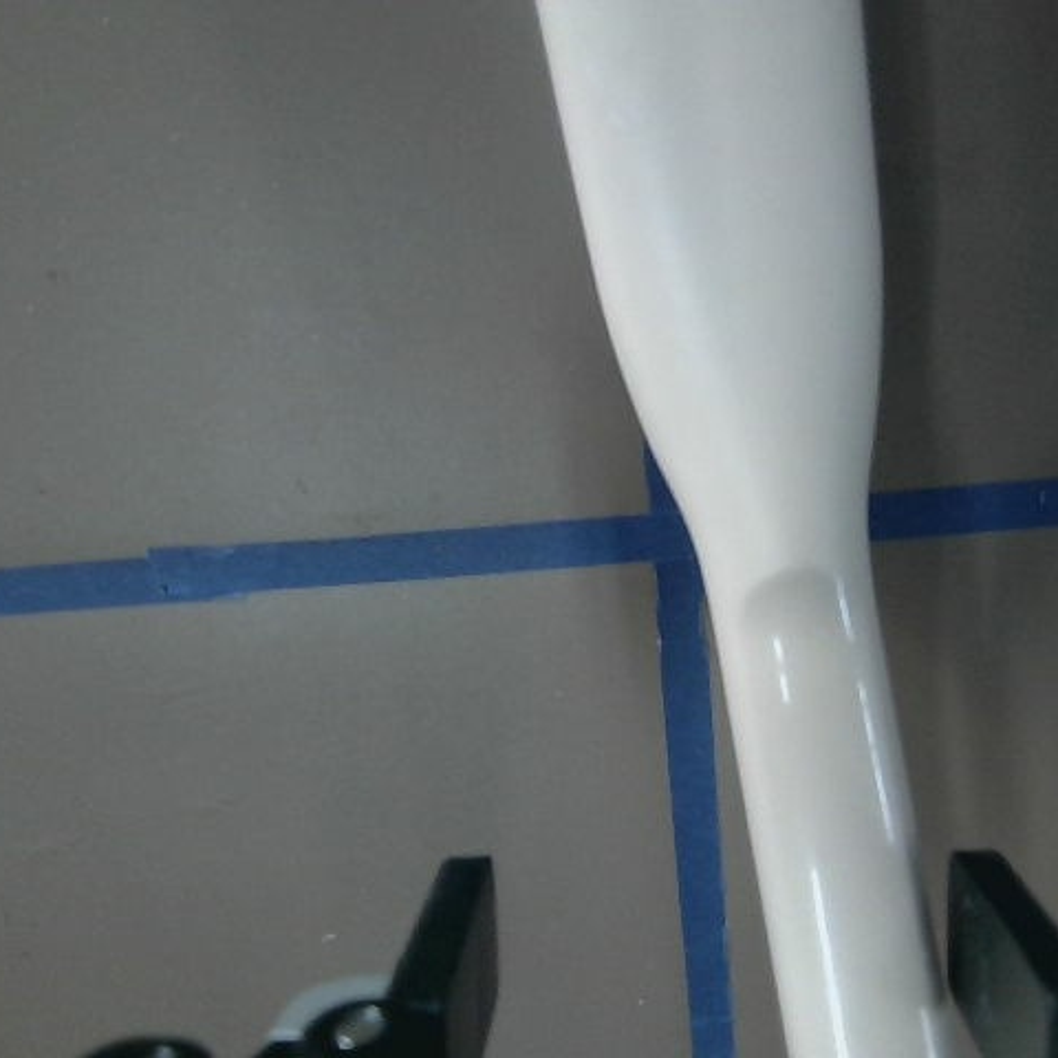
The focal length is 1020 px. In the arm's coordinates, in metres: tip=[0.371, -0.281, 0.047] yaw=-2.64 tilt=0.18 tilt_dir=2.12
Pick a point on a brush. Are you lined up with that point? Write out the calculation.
Brush: at (805, 730)
Spot straight below the gripper: (700, 742)
Error right in the image ≈ 0.011 m
Error up in the image ≈ 0.034 m
Image right, in the arm's axes = (cos(yaw), sin(yaw)) = (cos(-2.64), sin(-2.64)) = (-0.877, -0.481)
Image up, in the arm's axes = (-sin(yaw), cos(yaw)) = (0.481, -0.877)
Move = error right × image right + error up × image up = 0.011 × (-0.877, -0.481) + 0.034 × (0.481, -0.877) = (0.007, -0.035) m
New position = tip + move = (0.371, -0.281) + (0.007, -0.035) = (0.378, -0.316) m
Length of the move = √(0.007² + (-0.035)²) = 0.036 m
Lined up (within 0.02 m)? 0.036 ≥ 0.02, so no
